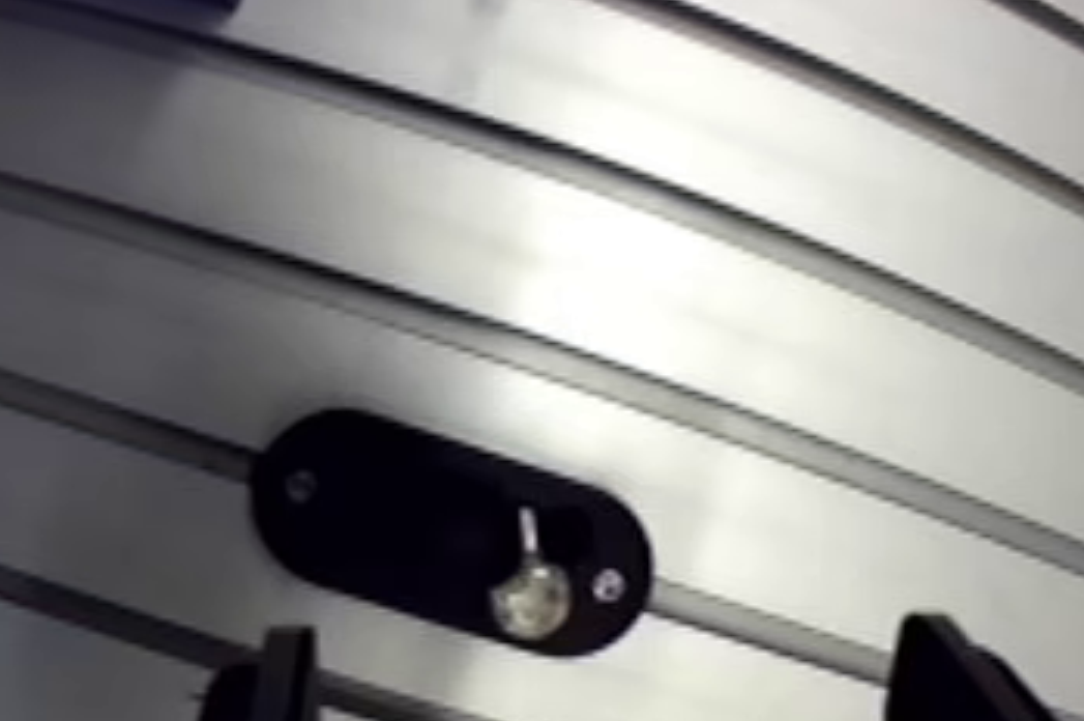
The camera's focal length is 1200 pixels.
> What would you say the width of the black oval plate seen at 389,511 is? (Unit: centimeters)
Around 4 cm.
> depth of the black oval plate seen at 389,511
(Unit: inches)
Around 12 in.
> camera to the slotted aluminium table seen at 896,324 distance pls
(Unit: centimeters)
Around 30 cm.
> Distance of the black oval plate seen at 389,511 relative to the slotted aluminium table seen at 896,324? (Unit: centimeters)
Around 15 cm.
